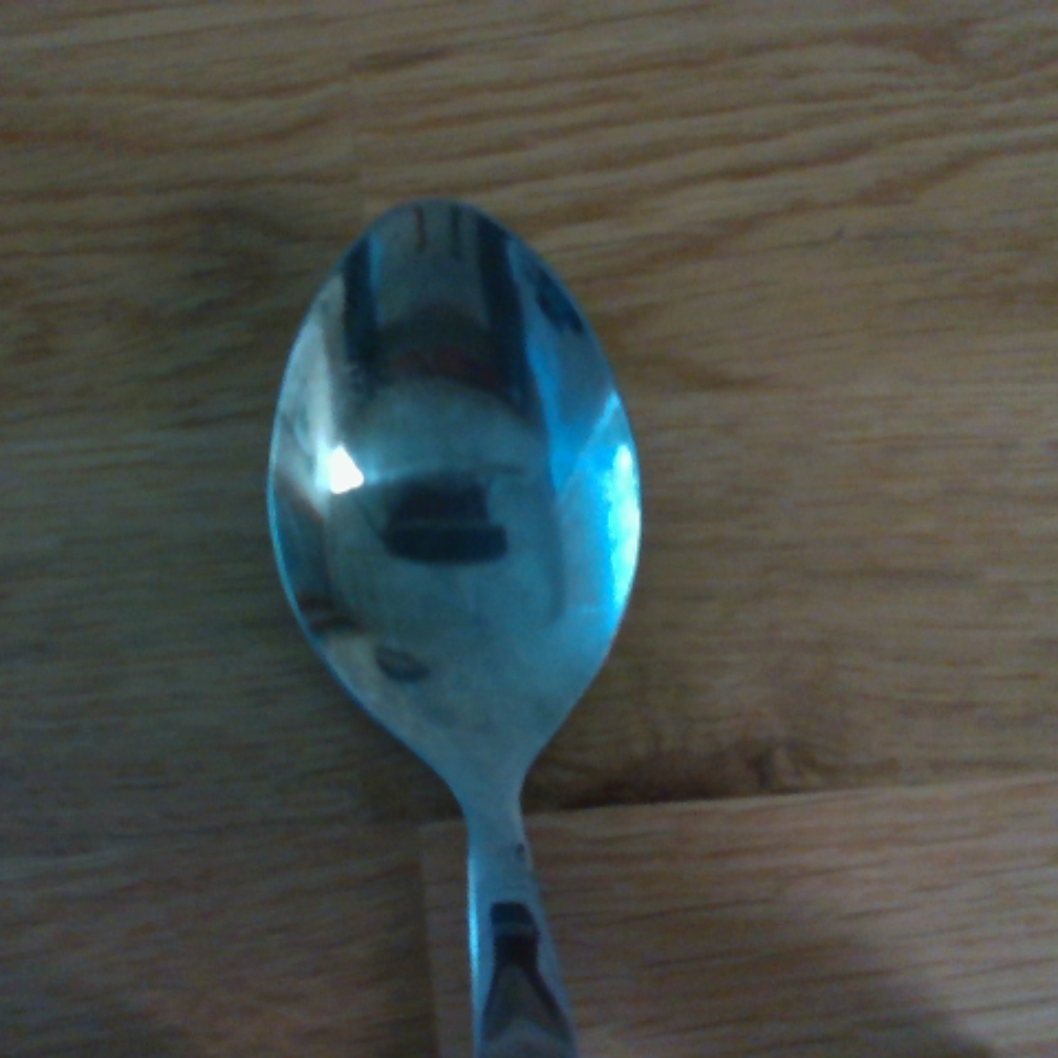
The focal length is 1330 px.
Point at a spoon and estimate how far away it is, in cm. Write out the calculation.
Location: (457, 490)
Opposite edges: (305, 629), (616, 629)
Span in pixels = 616 - 305 = 311 px
Real span ≈ 3.6 cm
Distance = focal length * real span / span in pixels = 1330 * 3.6 / 311 = 15.4 cm
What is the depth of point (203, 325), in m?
0.181
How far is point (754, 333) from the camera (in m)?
0.182
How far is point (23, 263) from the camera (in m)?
0.183
